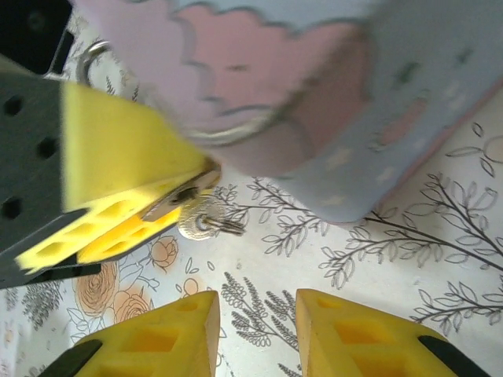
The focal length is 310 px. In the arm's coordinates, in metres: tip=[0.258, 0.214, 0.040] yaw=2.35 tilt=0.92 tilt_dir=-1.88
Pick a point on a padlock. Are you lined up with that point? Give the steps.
Padlock: at (187, 192)
Where the gripper would land, going straight down: (295, 303)
Gap right in the image ≈ -0.016 m
Gap up in the image ≈ 0.035 m
Image right, in the arm's axes = (cos(yaw), sin(yaw)) = (cos(2.35), sin(2.35)) = (-0.703, 0.711)
Image up, in the arm's axes = (-sin(yaw), cos(yaw)) = (-0.711, -0.703)
Move = gap right × image right + gap up × image up = -0.016 × (-0.703, 0.711) + 0.035 × (-0.711, -0.703) = (-0.014, -0.036) m
New position = tip + move = (0.258, 0.214) + (-0.014, -0.036) = (0.244, 0.178) m
Distance to move = √((-0.014)² + (-0.036)²) = 0.039 m
Lined up (within 0.02 m)? 0.039 ≥ 0.02, so no
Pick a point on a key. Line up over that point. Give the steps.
Key: at (200, 221)
Where the gripper would land, going straight down: (295, 303)
Gap right in the image ≈ -0.019 m
Gap up in the image ≈ 0.027 m
Image right, in the arm's axes = (cos(yaw), sin(yaw)) = (cos(2.35), sin(2.35)) = (-0.703, 0.711)
Image up, in the arm's axes = (-sin(yaw), cos(yaw)) = (-0.711, -0.703)
Move = gap right × image right + gap up × image up = -0.019 × (-0.703, 0.711) + 0.027 × (-0.711, -0.703) = (-0.006, -0.032) m
New position = tip + move = (0.258, 0.214) + (-0.006, -0.032) = (0.252, 0.182) m
Distance to move = √((-0.006)² + (-0.032)²) = 0.033 m
Lined up before the move (within 0.02 m)? 0.033 ≥ 0.02, so no
